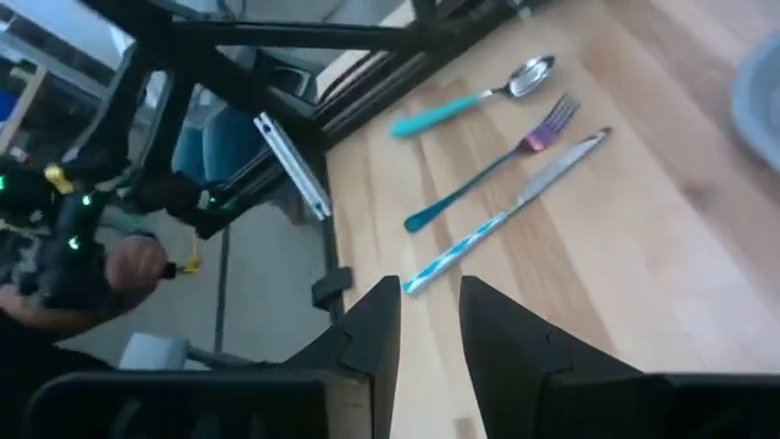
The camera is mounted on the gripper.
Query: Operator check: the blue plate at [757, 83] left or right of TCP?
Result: right
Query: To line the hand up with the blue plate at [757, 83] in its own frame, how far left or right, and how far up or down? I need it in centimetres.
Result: right 23 and up 5
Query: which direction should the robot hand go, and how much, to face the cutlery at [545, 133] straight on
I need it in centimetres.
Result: right 13 and up 0
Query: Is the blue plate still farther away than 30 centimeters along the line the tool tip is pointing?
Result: no
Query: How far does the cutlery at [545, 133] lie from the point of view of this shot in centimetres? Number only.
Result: 36
